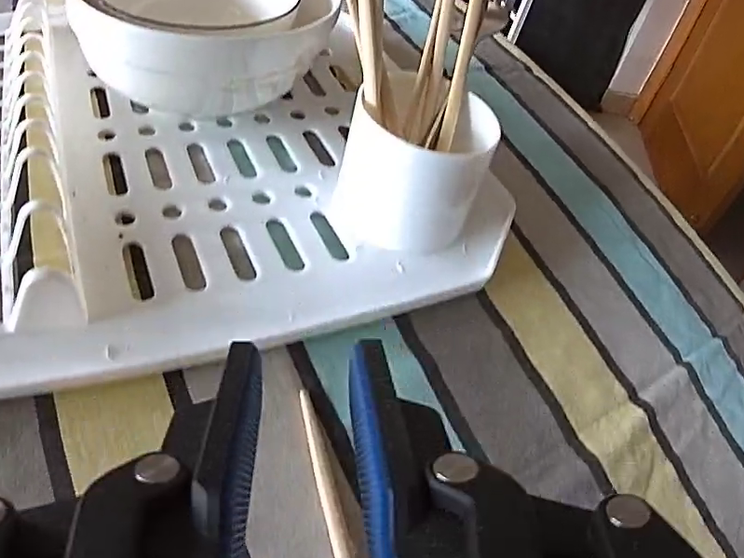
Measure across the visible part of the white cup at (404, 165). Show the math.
Physical span ≈ 6.3 cm
Endpoints: (345, 149), (479, 186)
Span in pixels = √((479 − 345)² + (186 − 149)²) = 139 px
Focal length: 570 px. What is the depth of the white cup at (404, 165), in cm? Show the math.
Distance from the camera = focal length × physical span ÷ span in pixels = 570 × 6.3 ÷ 139 = 25.8 cm
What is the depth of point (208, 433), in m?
0.088
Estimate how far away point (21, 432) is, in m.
0.180
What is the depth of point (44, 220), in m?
0.208
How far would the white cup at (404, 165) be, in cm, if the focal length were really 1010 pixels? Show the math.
Distance from the camera = focal length × physical span ÷ span in pixels = 1010 × 6.3 ÷ 139 = 45.8 cm
